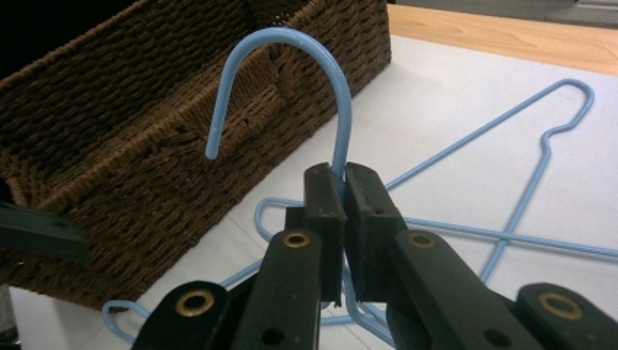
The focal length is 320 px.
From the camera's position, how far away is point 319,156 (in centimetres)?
30.5

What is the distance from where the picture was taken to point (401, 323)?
0.228 feet

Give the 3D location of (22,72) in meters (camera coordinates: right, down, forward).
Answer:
(-0.312, -0.111, 0.343)

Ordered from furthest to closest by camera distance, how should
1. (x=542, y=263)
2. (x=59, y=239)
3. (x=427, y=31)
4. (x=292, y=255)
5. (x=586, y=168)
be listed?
(x=427, y=31)
(x=586, y=168)
(x=542, y=263)
(x=59, y=239)
(x=292, y=255)

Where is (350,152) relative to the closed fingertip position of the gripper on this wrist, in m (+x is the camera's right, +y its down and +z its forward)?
(0.031, -0.027, 0.186)

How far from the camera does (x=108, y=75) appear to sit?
1.308 feet

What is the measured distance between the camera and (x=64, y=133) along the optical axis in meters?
0.39

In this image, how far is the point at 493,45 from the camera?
1.180ft

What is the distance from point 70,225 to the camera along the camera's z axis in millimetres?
143

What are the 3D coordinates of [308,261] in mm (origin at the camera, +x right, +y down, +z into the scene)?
(0, 18, 64)

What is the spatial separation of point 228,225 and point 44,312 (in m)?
0.18

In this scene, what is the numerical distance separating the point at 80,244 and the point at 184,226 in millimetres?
133

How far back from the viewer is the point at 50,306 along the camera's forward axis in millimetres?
284

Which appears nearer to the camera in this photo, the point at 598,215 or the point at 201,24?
the point at 598,215

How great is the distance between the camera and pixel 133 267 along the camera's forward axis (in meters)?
0.25

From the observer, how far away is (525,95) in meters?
0.28

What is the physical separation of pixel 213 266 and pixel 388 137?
0.630ft

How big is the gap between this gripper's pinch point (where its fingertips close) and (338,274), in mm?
40

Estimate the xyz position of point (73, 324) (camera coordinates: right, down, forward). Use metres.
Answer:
(-0.200, 0.128, 0.267)

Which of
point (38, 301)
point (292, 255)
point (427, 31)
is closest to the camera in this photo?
point (292, 255)

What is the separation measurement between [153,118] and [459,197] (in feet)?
1.28

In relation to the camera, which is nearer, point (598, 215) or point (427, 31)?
point (598, 215)

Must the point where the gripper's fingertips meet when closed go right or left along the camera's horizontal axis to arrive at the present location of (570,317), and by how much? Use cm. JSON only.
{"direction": "right", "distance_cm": 3.4}

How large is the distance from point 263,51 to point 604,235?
0.852ft

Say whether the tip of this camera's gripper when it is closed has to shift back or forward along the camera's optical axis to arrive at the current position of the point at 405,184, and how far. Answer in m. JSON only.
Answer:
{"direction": "forward", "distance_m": 0.148}

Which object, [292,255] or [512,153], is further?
[512,153]

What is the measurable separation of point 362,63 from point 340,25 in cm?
5.5
